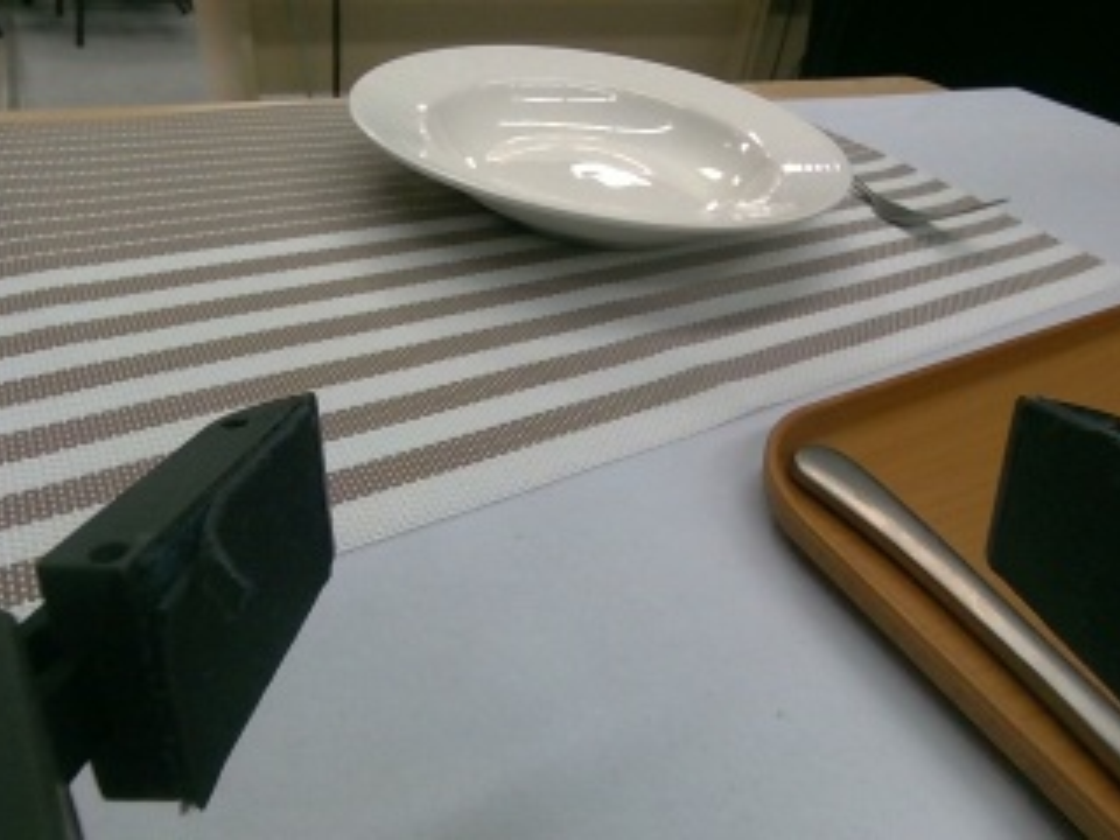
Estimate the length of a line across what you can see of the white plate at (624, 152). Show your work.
True span: about 20.0 cm
Edges: (350, 98), (841, 196)
Apparent span = sqrt((841 - 350)^2 + (196 - 98)^2) = 501 px
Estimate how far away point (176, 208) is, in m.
0.287
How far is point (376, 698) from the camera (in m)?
0.147
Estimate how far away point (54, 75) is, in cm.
228.9
